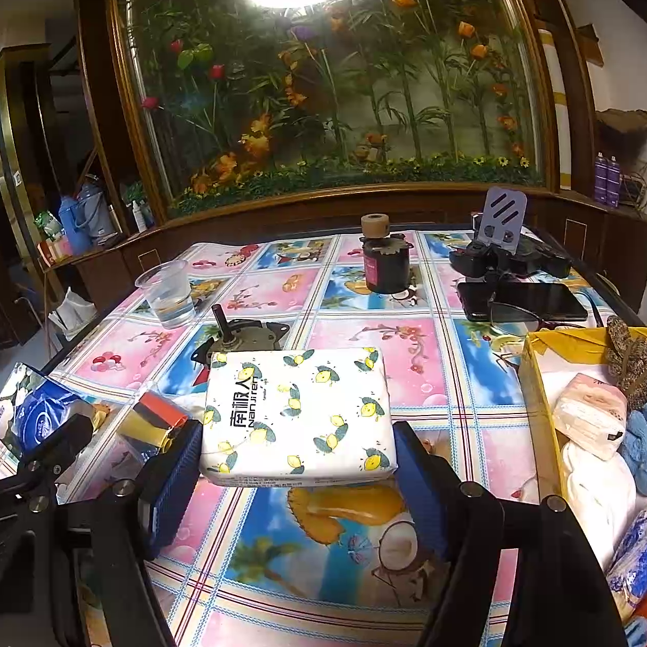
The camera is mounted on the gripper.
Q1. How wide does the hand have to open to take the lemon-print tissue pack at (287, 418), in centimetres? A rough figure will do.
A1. 7 cm

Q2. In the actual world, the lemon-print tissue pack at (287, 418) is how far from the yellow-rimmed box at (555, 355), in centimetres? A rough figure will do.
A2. 23 cm

